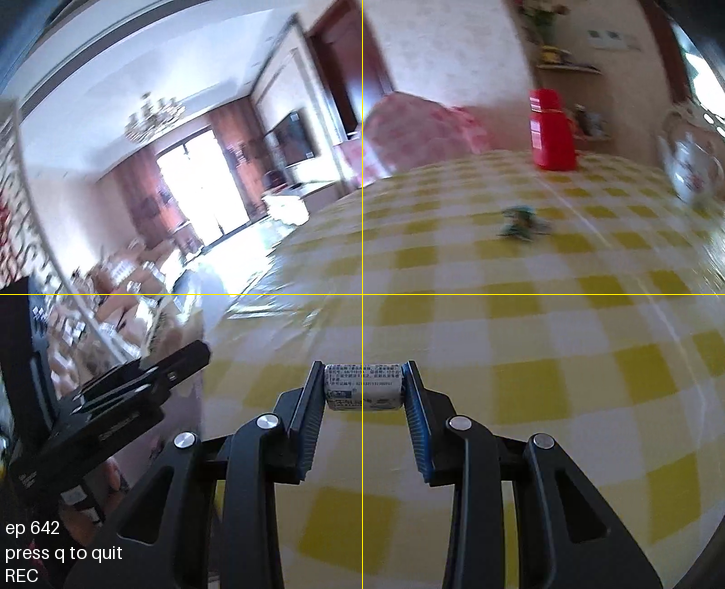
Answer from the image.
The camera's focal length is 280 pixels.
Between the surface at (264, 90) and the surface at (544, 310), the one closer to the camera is the surface at (544, 310).
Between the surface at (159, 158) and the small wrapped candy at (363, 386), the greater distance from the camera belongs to the surface at (159, 158).
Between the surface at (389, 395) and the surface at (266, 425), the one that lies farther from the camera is the surface at (389, 395).
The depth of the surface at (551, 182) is 50.0 centimetres.
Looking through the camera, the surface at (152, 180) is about 364.5 centimetres away.
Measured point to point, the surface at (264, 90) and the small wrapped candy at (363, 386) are 482.9 centimetres apart.
